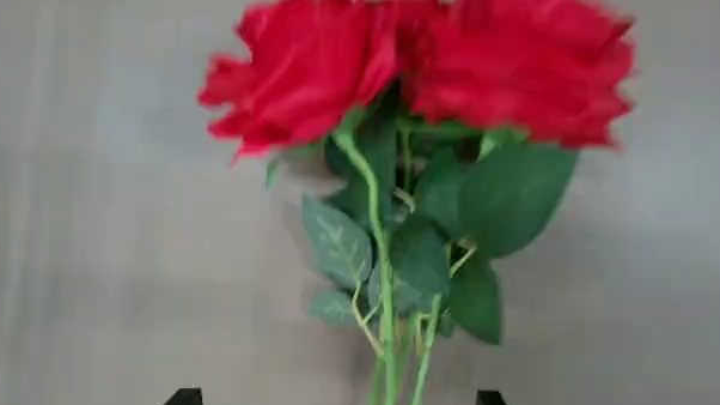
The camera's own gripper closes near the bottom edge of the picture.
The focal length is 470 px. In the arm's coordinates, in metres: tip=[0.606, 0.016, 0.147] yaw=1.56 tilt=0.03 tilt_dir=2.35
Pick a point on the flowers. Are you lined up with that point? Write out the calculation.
Flowers: at (401, 72)
Going straight down, the gripper lands at: (351, 315)
Error right in the picture ≈ 0.024 m
Error up in the picture ≈ 0.119 m
Picture right, in the arm's axes = (cos(yaw), sin(yaw)) = (cos(1.56), sin(1.56)) = (0.011, 1.000)
Picture up, in the arm's axes = (-sin(yaw), cos(yaw)) = (-1.000, 0.011)
Move = error right * picture right + error up * picture up = 0.024 * (0.011, 1.000) + 0.119 * (-1.000, 0.011) = (-0.119, 0.025) m
Goal = tip + move = (0.606, 0.016) + (-0.119, 0.025) = (0.487, 0.041) m
Distance to move = sqrt((-0.119)^2 + 0.025^2) = 0.122 m
Lined up (within 0.02 m)? 0.122 >= 0.02, so no
